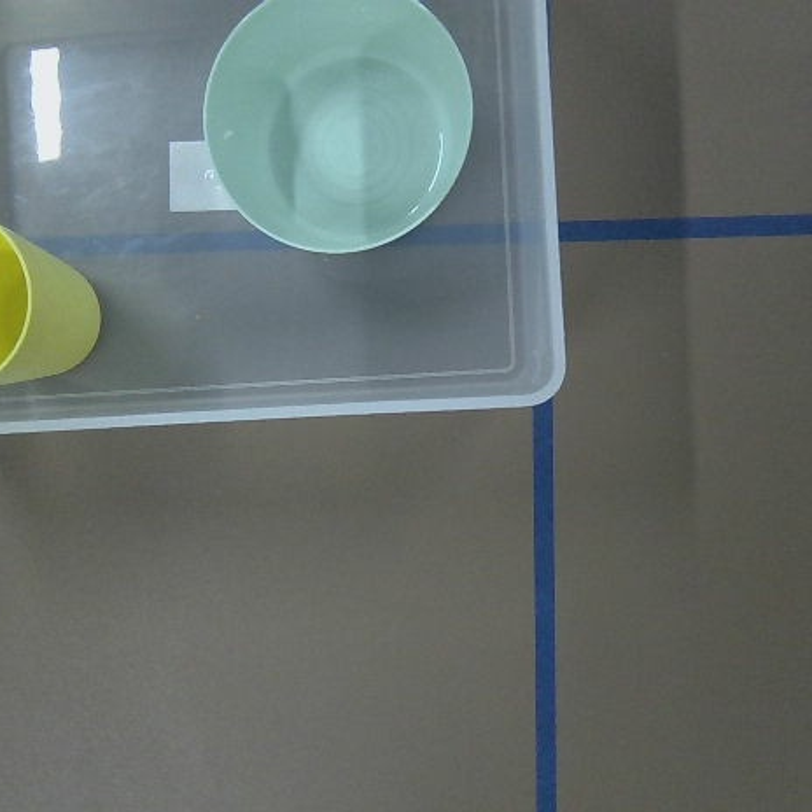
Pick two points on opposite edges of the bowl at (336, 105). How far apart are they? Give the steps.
Physical span: about 12.2 cm
Edges: (205, 126), (471, 126)
Apparent span = 471 - 205 = 266 px
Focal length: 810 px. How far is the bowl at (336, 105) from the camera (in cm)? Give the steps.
Distance from the camera = focal length * physical span / apparent span = 810 * 12.2 / 266 = 37.2 cm
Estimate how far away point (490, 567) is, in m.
0.408
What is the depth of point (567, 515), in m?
0.405
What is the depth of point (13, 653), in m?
0.422
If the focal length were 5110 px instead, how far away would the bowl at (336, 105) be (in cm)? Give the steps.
Distance from the camera = focal length * physical span / apparent span = 5110 * 12.2 / 266 = 234.4 cm
